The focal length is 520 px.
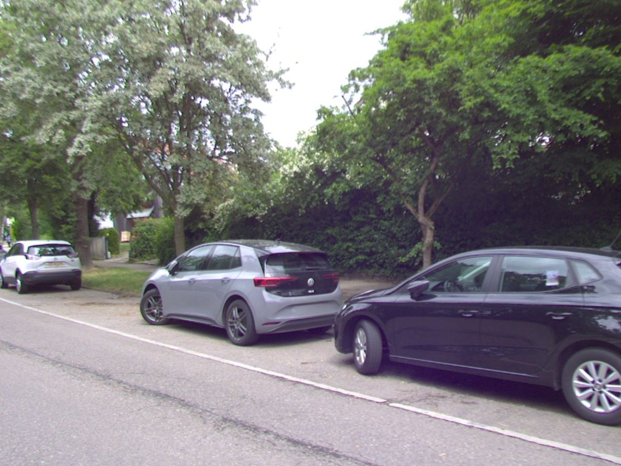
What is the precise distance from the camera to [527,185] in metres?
11.6

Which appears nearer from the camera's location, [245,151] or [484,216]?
[484,216]

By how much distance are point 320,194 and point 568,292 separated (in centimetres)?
1112

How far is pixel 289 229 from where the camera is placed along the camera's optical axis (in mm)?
17476

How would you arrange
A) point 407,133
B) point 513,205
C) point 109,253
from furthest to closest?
point 109,253 → point 513,205 → point 407,133

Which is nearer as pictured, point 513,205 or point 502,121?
point 502,121

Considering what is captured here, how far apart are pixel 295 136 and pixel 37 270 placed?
8656 mm

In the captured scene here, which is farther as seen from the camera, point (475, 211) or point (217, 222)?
point (217, 222)

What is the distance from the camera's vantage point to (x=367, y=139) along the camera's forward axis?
10340mm

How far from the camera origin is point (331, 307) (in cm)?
808

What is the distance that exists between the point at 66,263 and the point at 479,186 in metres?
12.6

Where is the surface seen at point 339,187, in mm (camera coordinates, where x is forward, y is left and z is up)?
(14324, -802, 1207)

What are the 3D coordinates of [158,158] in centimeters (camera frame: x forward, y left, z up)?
(1440, 404, 195)

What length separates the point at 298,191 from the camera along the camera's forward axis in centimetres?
1499

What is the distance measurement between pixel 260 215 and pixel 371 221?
484cm

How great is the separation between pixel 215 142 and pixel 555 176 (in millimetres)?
8465

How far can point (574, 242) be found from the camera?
1052 centimetres

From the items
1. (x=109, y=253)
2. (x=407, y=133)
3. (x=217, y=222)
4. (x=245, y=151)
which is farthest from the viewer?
(x=109, y=253)

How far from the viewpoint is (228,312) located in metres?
8.07

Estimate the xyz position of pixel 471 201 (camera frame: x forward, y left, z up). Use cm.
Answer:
(1245, -393, 75)

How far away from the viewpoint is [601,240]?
10128 mm

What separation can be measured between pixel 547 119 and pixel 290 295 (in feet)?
16.1

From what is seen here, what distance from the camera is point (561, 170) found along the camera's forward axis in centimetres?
917
